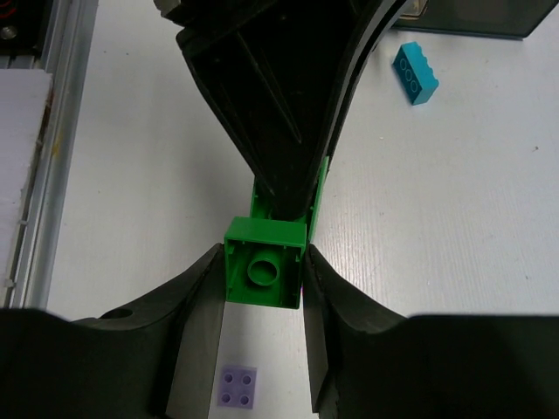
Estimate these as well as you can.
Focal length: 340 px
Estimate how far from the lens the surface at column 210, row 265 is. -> roughly 115 millimetres
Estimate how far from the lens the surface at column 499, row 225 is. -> roughly 363 millimetres
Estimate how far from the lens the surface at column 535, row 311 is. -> roughly 338 millimetres
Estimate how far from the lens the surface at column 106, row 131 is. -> roughly 390 millimetres
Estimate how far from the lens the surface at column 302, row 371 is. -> roughly 319 millimetres
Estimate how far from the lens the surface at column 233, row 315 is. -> roughly 333 millimetres
